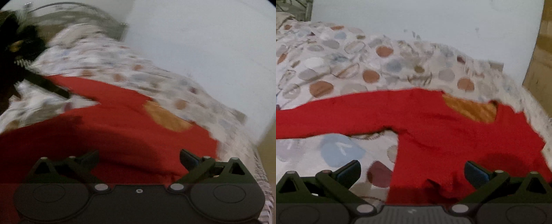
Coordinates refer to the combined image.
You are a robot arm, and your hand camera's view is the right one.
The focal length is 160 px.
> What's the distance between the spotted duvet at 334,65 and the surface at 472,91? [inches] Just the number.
16.6
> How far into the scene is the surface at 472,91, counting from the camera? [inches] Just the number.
19.2
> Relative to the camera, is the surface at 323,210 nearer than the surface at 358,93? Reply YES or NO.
YES
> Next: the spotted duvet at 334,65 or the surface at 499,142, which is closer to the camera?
surface at 499,142
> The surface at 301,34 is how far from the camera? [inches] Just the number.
20.5
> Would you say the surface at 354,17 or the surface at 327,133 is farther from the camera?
surface at 354,17
